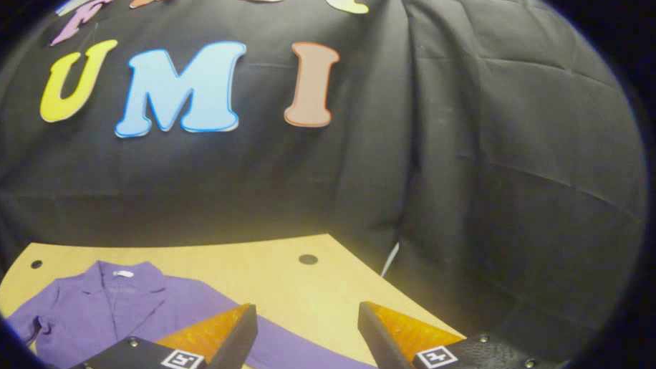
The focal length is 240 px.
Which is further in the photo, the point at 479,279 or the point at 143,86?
the point at 479,279

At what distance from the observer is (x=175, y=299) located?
0.324m

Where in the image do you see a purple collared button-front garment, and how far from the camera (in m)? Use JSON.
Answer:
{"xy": [134, 309], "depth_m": 0.251}

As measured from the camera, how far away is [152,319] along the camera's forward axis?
0.238 meters

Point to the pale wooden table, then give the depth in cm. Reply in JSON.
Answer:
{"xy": [278, 281], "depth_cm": 49.6}

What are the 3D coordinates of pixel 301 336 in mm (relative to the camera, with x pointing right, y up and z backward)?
(-43, -314, -334)

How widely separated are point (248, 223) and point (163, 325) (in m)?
0.434

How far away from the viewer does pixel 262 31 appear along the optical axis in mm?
540

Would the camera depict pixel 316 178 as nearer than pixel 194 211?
No

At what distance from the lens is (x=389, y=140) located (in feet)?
2.456

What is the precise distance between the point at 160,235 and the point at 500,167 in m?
1.008

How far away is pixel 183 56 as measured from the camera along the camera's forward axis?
0.458 metres

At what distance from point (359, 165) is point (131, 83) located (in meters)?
0.779

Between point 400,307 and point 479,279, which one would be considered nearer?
point 400,307

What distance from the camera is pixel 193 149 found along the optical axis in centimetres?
52.5

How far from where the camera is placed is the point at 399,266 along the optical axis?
31.44 inches

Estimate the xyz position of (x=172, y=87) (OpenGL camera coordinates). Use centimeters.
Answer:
(-40.3, 30.8, -45.9)

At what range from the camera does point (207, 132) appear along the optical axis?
20.92 inches

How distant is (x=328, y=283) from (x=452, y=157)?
1.818 feet
